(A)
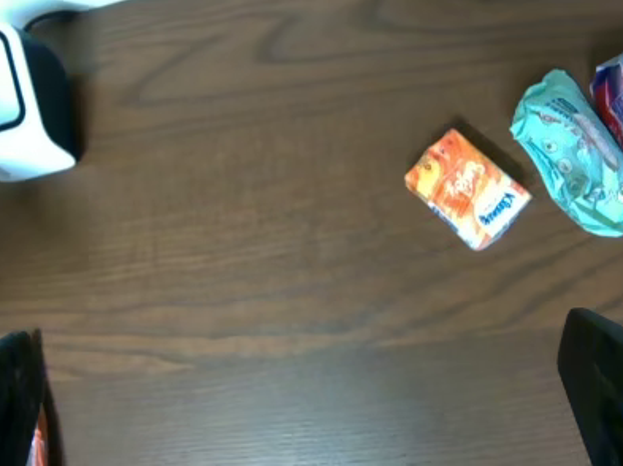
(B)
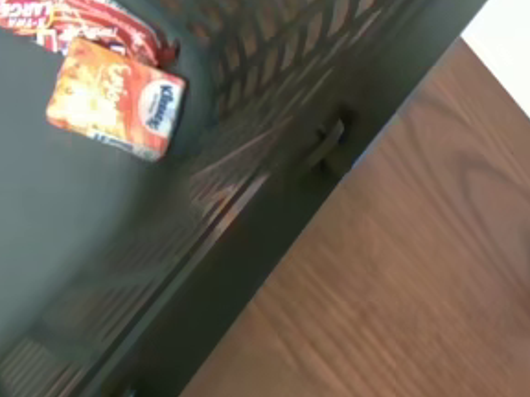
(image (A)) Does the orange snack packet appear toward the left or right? right
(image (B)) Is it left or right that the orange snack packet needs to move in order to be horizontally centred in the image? right
